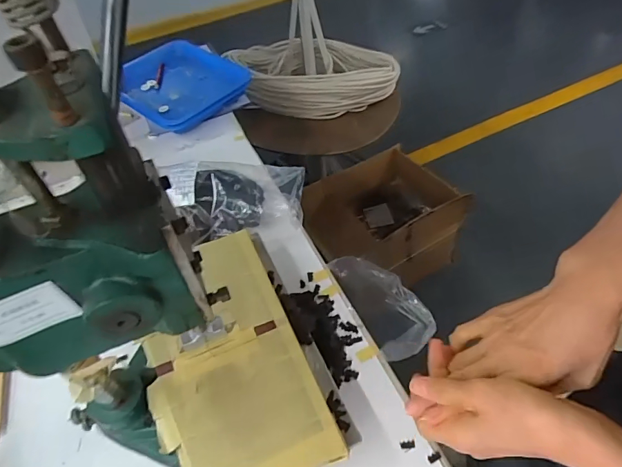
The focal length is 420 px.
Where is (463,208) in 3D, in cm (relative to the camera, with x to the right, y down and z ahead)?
(47.3, -7.6, 131.5)

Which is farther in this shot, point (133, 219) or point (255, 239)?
point (255, 239)

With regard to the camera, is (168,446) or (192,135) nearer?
(168,446)

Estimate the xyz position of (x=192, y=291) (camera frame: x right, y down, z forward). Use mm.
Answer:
(-93, 46, 336)

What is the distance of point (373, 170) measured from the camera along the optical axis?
4.925 feet

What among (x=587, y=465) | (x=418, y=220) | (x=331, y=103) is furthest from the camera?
(x=331, y=103)

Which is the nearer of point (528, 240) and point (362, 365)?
point (362, 365)

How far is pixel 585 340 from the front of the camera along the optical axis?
306 mm

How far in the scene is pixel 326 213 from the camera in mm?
1518

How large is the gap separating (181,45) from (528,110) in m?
1.73

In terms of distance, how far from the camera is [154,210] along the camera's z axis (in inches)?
11.32

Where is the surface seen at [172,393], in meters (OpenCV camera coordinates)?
(-0.149, 0.172, 0.457)

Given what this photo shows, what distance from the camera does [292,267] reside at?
63.1 cm

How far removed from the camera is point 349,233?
1518 millimetres

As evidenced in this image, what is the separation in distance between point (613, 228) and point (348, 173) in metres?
1.19

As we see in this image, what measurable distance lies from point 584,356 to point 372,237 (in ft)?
4.04

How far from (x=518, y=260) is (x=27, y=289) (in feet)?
7.31

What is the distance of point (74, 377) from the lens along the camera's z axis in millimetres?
386

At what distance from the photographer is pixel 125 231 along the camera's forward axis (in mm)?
276

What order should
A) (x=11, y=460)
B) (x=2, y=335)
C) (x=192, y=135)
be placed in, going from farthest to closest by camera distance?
(x=192, y=135) → (x=11, y=460) → (x=2, y=335)

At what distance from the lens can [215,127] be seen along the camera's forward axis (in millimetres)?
891

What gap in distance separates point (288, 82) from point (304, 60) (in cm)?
21.0

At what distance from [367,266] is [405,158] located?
960mm
